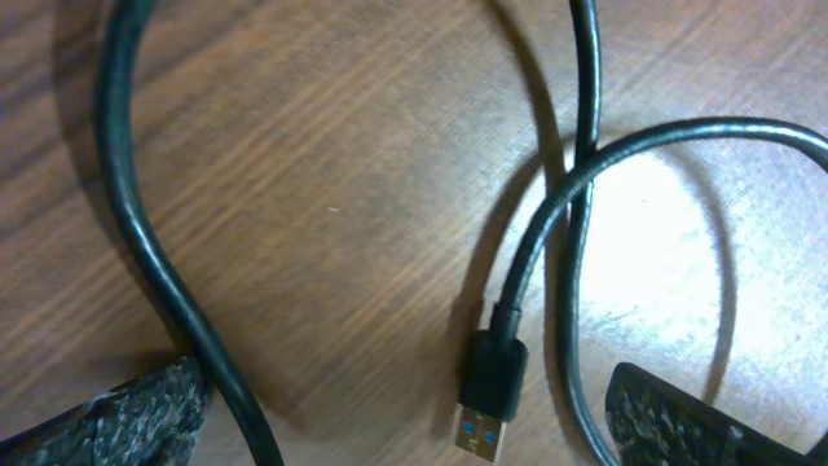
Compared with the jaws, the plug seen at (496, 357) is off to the right.
